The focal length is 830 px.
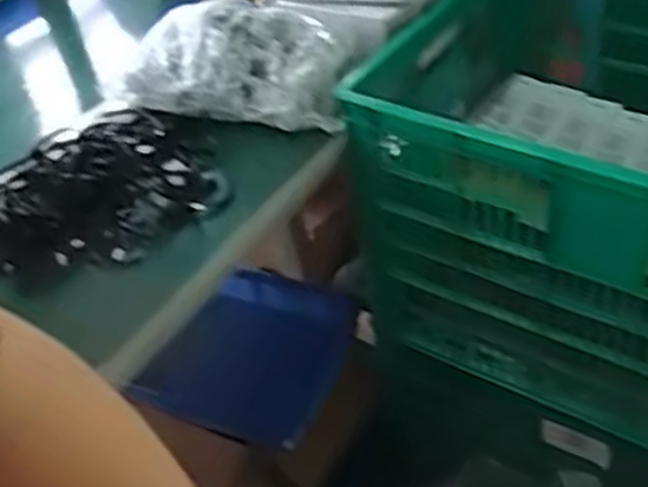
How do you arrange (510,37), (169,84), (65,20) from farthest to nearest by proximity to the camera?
(65,20), (510,37), (169,84)

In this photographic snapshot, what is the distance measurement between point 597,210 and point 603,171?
5.6 centimetres

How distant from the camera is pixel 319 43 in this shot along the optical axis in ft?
3.406

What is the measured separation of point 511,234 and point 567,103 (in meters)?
0.412

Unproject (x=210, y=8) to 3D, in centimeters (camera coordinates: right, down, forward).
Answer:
(-14.6, -30.8, 112.0)

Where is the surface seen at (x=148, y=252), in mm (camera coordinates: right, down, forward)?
(-185, 10, 905)

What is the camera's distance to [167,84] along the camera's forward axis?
1053 mm

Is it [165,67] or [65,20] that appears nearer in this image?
[165,67]

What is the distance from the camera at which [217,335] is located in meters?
1.465

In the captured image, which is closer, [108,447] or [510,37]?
[108,447]

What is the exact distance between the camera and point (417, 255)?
1.066 m

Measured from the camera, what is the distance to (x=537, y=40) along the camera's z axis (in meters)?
1.265

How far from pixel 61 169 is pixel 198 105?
0.590ft

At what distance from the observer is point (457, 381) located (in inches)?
49.46

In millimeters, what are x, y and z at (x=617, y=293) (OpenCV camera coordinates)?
(334, 57, 920)

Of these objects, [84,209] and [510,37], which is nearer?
[84,209]

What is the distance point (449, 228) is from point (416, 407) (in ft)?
1.333

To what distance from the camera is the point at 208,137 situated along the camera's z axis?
1031 mm

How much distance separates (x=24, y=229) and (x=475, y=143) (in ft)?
1.604

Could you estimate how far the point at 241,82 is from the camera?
3.433 ft

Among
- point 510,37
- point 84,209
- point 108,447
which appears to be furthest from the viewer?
point 510,37

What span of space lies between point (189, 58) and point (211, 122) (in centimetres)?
8.4

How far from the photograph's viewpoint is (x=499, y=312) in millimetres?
1055
